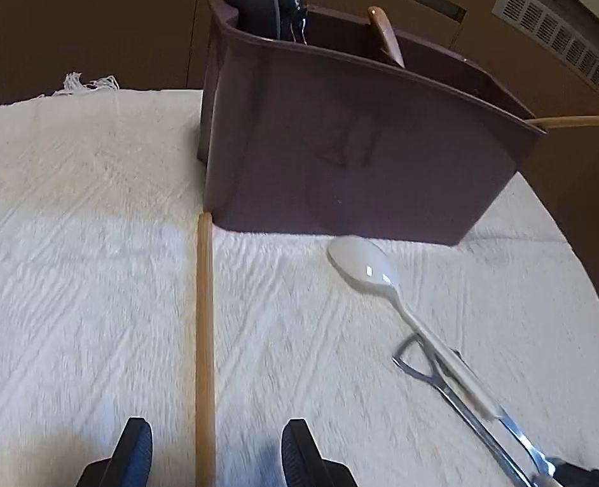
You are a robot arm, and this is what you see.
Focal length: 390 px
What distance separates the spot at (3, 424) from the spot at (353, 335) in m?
Around 0.160 m.
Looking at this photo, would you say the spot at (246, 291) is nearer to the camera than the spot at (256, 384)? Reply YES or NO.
NO.
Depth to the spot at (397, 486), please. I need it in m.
Around 0.140 m.
